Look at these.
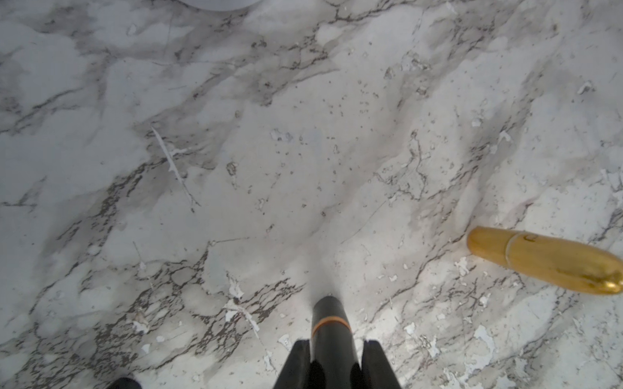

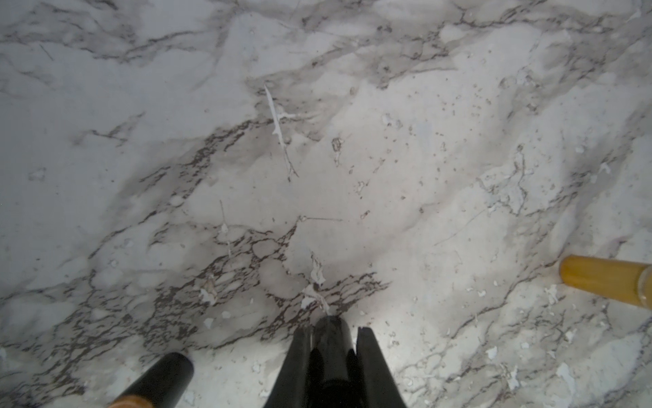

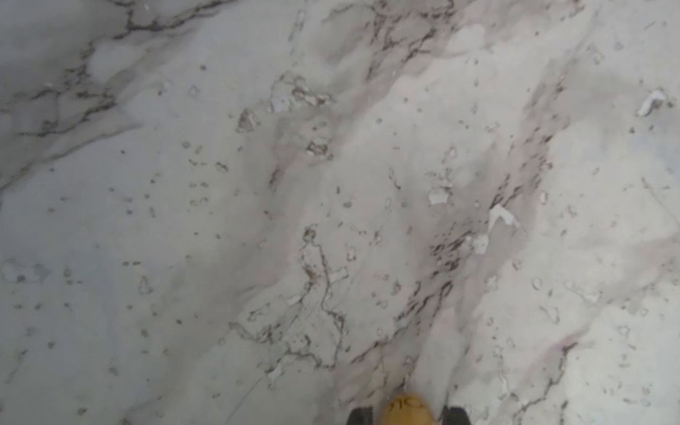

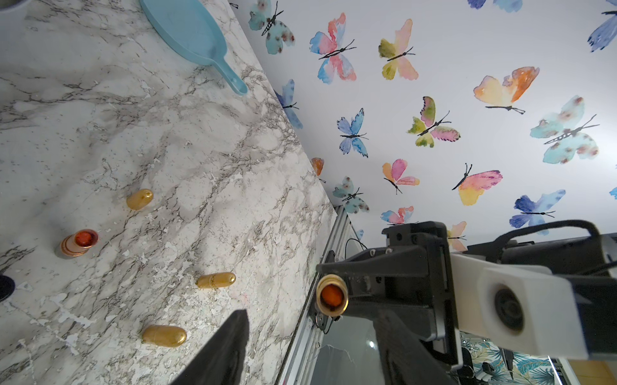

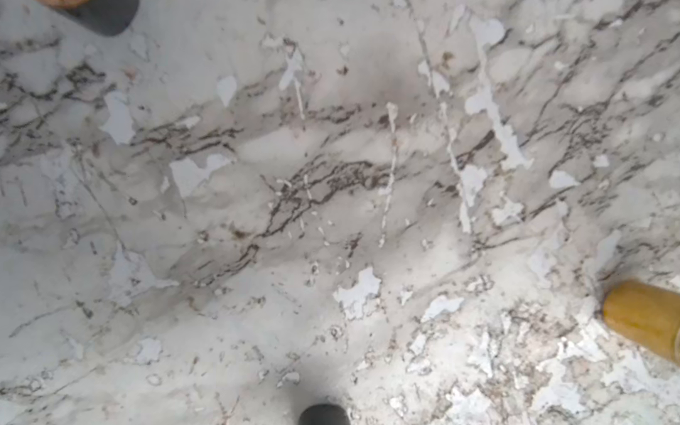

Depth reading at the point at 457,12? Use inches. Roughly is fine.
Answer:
~6 in
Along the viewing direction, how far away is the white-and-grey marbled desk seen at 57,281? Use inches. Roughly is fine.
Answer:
~5 in
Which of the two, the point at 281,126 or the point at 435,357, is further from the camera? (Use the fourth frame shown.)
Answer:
the point at 281,126
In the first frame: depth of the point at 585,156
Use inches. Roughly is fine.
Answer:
~6 in
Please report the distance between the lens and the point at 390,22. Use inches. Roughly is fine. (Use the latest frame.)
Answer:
~6 in
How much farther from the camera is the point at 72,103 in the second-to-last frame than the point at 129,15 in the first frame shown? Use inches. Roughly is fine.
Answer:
4 in
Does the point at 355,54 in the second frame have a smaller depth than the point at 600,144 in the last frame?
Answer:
yes
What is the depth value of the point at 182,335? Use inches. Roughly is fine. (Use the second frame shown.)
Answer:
~4 in
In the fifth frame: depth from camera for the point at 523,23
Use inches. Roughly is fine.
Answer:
~6 in
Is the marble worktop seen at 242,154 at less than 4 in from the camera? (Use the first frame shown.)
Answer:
no
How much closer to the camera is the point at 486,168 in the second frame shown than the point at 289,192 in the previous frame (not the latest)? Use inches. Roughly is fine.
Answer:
17 in
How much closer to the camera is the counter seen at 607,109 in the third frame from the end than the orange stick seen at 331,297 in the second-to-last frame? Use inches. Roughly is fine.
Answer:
1 in
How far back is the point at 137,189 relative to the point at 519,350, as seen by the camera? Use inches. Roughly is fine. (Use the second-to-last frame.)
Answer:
~7 in
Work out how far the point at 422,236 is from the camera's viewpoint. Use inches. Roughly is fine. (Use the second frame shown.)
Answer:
~5 in
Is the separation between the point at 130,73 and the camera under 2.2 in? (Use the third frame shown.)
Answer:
no
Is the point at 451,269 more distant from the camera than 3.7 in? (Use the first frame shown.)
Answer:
yes
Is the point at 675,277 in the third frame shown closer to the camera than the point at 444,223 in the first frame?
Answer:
yes
